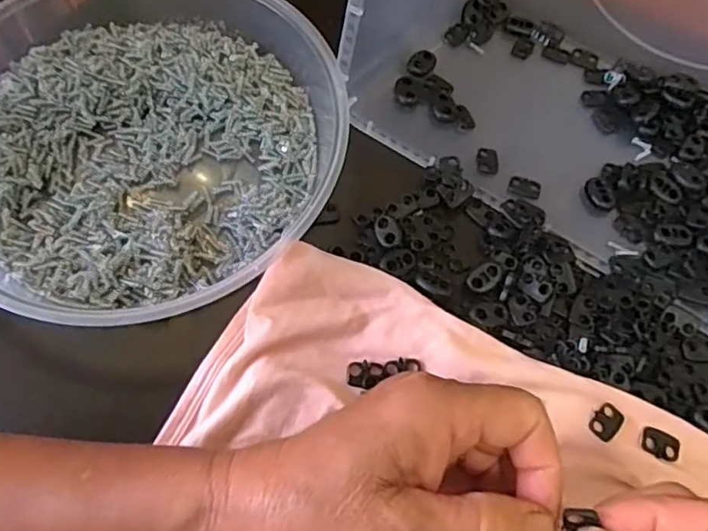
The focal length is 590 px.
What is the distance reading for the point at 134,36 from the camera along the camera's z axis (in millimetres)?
363

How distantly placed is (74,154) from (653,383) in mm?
338

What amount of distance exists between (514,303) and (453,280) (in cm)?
3.4

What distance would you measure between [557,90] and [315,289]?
0.216 metres

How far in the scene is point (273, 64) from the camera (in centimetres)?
36.5

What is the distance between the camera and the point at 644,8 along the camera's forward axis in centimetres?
36.1

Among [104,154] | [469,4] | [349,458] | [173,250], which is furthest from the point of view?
[469,4]

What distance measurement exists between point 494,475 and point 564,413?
69mm

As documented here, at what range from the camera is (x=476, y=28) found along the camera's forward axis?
0.394 metres

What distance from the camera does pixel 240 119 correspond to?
349mm

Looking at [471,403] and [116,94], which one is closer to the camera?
[471,403]

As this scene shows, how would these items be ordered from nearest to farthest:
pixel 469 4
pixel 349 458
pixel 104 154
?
pixel 349 458 < pixel 104 154 < pixel 469 4

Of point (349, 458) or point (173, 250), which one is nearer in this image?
point (349, 458)

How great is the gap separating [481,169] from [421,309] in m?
0.100

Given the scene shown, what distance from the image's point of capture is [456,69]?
37.9 centimetres

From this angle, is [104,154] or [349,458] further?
[104,154]

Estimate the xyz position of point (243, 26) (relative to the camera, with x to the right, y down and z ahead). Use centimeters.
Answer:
(-7.2, -15.6, 37.4)

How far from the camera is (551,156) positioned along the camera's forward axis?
1.159ft

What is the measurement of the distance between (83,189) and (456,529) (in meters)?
0.259

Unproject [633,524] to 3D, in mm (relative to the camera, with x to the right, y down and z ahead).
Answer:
(92, 85, 203)

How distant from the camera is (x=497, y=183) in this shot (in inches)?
13.45

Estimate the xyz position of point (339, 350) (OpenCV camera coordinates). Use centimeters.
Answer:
(-0.8, 4.2, 29.6)

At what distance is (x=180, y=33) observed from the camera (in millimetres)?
369
